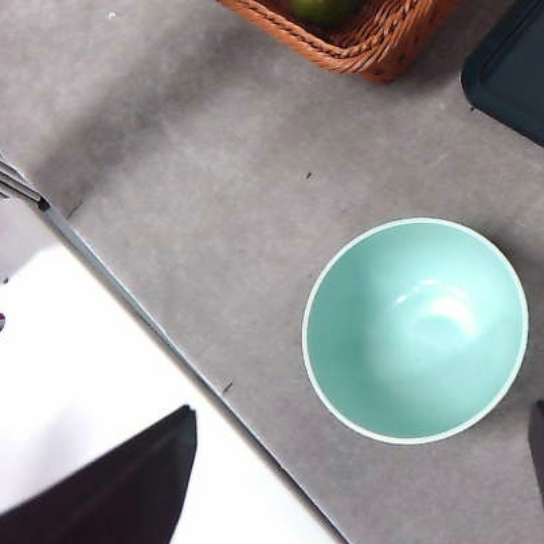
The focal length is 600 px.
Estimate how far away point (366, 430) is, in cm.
30.2
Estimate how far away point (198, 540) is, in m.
0.371
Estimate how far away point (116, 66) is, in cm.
55.2
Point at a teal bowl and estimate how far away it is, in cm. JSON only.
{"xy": [415, 327], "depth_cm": 36.7}
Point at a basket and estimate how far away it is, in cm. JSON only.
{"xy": [383, 38], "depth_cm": 37.8}
